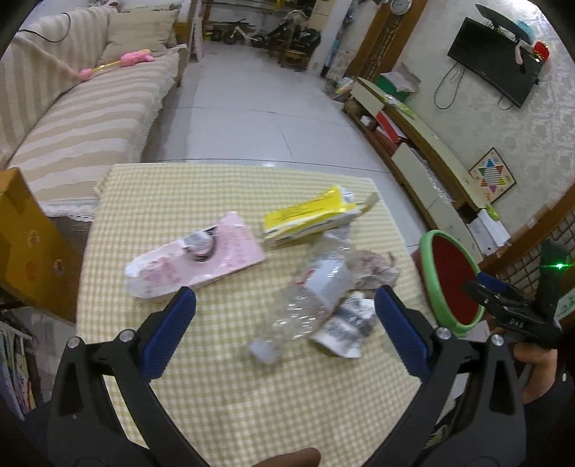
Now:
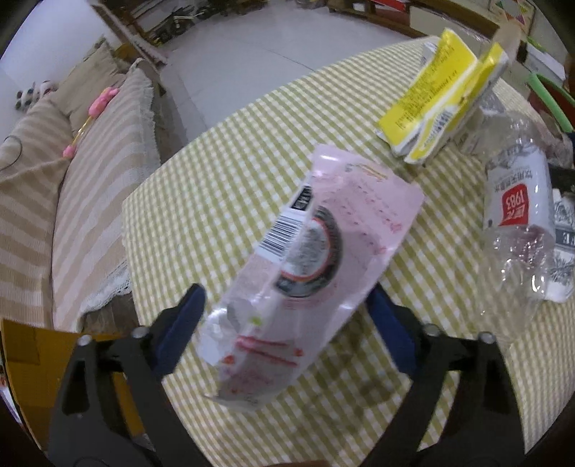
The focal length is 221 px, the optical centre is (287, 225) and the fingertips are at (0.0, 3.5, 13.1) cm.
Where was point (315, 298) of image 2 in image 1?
[195, 263]
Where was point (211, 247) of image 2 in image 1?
[150, 226]
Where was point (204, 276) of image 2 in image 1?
[138, 237]
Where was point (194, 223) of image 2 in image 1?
[148, 209]
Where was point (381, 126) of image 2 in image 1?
[266, 218]
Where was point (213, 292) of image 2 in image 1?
[139, 247]
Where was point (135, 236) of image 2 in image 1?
[110, 192]
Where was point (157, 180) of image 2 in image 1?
[141, 171]
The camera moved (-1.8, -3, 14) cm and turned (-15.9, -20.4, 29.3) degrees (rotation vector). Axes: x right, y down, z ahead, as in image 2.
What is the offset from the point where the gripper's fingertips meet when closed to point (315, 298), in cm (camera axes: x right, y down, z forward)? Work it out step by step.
Same point in image 1: (195, 263)
Lens distortion: too large to triangulate
Depth by eye ≈ 9.1 cm
Right of the camera = (x - centre x) × depth / focal length = (315 - 287) × 9.1 / 221 = 1.2 cm
Down from the camera = (y - centre y) × depth / focal length = (298 - 225) × 9.1 / 221 = 3.0 cm
Offset = (right, down, depth) - fingertips = (1.2, 3.0, 9.1) - (0.0, 3.5, 13.1) = (1.2, -0.5, -4.0) cm
Would closing now pinch that exact spot? maybe
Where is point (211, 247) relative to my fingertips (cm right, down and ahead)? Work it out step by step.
Same point in image 1: (150, 226)
Lens distortion: too large to triangulate
Depth by eye ≈ 16.7 cm
Right of the camera ≈ -6.0 cm
Down from the camera ≈ 1.8 cm
Offset = (right, down, depth) - fingertips = (-6.0, 1.8, 16.7) - (0.0, 3.5, 13.1) = (-6.0, -1.7, 3.6) cm
Would closing now pinch that exact spot? no
